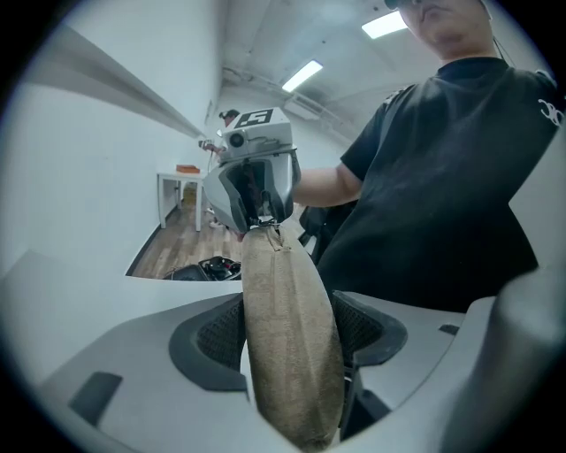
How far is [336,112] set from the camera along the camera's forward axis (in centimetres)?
297.3

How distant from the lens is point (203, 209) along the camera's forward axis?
2.44m

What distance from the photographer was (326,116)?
10.371ft

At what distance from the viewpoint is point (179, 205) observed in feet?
7.02

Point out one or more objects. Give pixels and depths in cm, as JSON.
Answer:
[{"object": "small white table", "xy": [199, 176], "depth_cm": 151.6}]

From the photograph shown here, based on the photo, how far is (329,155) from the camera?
3875 mm

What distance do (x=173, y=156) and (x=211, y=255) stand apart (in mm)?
1677

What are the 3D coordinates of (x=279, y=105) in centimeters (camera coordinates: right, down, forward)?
(-26.5, -366.2, 320.1)

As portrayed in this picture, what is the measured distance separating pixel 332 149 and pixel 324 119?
38.42 inches

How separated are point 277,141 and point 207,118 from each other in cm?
384.2

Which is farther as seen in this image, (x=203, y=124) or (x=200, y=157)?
(x=200, y=157)

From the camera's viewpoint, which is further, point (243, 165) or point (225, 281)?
point (225, 281)

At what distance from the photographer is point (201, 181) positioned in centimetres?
148.6

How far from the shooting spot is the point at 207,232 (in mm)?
1841

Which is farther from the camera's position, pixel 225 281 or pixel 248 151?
pixel 225 281

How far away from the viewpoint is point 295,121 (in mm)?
3330

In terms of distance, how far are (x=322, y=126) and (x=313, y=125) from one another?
0.29 metres

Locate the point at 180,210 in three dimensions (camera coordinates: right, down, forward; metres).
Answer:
(-2.035, -0.323, 2.117)
